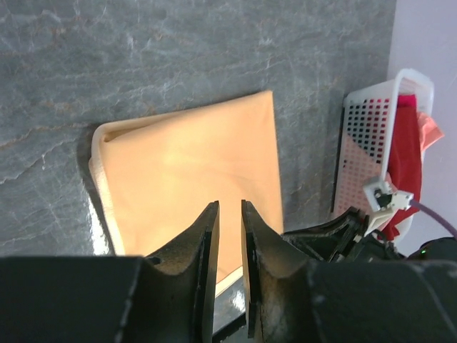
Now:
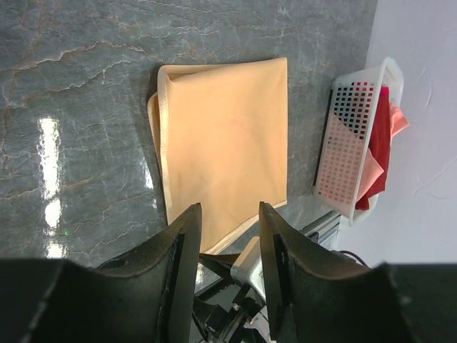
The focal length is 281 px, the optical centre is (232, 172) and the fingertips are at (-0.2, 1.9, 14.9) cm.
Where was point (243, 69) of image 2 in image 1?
[211, 112]
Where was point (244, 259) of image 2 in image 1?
out of view
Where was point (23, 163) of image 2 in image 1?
out of view
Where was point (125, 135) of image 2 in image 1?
[79, 213]
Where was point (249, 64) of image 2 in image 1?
[219, 105]
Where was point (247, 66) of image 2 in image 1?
[216, 107]
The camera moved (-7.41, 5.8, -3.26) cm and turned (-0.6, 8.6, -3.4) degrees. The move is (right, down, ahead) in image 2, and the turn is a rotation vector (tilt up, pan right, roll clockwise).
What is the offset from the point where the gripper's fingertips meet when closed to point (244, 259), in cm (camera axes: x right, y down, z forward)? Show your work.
Match in image 1: out of view, so can't triangulate
Depth by eye: about 21.5 cm
Right of the camera = (x - centre x) * depth / focal length = (244 - 232) * 21.5 / 281 = 0.9 cm
Down from the camera = (y - centre y) * depth / focal length = (259 - 172) * 21.5 / 281 = 6.7 cm
From the fingertips = (right, down, depth) - fingertips = (0.9, 6.7, 21.5) - (-0.2, 1.9, 14.9) = (1.1, 4.8, 6.6) cm
Between the fingers? no
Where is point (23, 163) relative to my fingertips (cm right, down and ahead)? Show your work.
Match in image 1: out of view, so can't triangulate
Depth by eye: about 19.7 cm
Right of the camera: about -14.9 cm
Down from the camera: about -0.7 cm
From the fingertips = (right, down, depth) - fingertips = (-14.9, -0.7, 19.7) - (-0.2, 1.9, 14.9) = (-14.7, -2.6, 4.8) cm
Between the fingers? no
